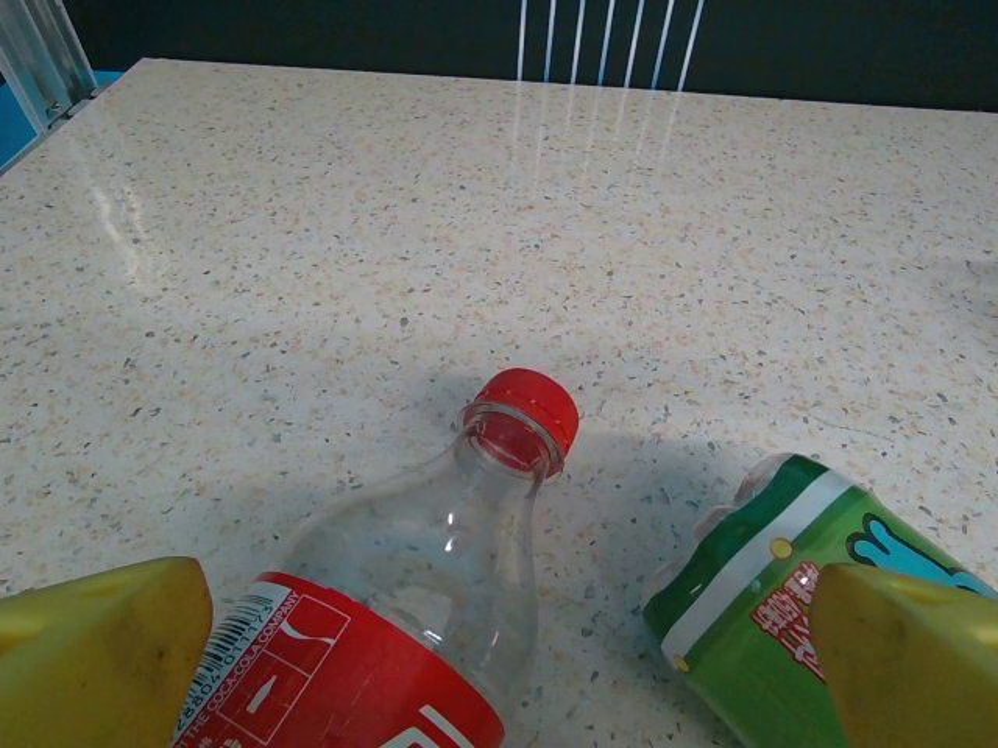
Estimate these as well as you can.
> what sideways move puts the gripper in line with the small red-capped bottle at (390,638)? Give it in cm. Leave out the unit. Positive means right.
-2.0
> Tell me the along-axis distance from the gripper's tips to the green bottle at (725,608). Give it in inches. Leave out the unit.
0.8
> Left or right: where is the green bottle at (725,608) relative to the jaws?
right
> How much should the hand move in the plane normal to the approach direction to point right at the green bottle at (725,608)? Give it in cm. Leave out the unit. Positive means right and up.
[4.4, -2.4]
